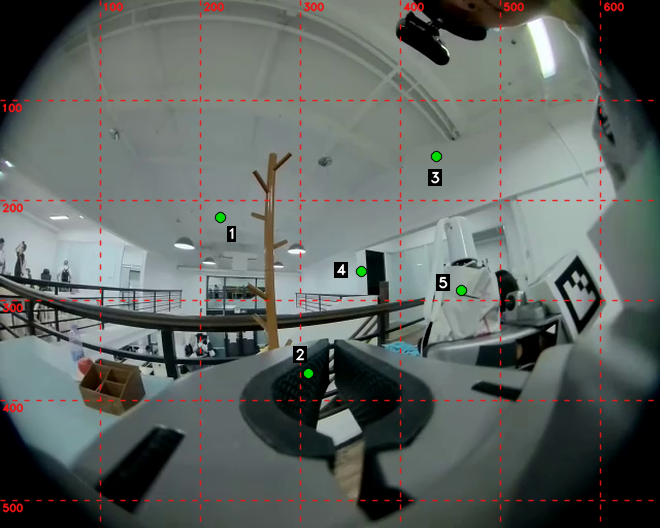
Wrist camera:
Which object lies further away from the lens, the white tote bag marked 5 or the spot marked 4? The spot marked 4.
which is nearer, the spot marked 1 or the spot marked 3 The spot marked 3.
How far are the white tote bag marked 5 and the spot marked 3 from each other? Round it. Approximately 3.5 metres.
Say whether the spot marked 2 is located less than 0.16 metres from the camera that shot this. Yep.
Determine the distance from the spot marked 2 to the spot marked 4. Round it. Approximately 4.5 metres.
